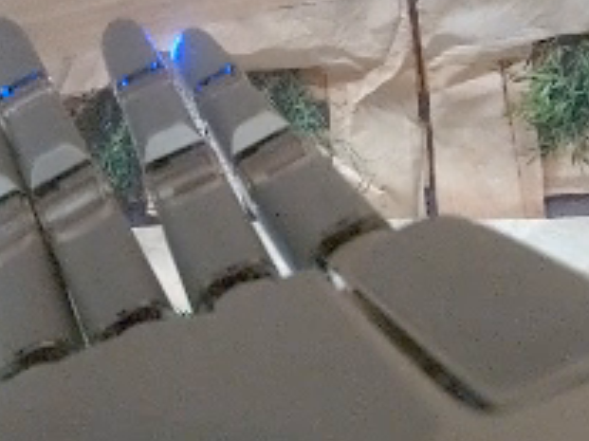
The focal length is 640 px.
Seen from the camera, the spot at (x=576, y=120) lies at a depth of 54.7 cm.
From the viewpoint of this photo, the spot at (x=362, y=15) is 56.0 cm away.
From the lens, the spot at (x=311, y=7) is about 56.4 cm away.
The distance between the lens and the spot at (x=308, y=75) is 55.8 cm.
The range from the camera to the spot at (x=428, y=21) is 55.7 cm.
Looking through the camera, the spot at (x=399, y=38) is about 55.8 cm away.
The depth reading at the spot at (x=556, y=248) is 55.4 cm.
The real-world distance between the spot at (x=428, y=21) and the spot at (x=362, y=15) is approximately 5.1 cm.
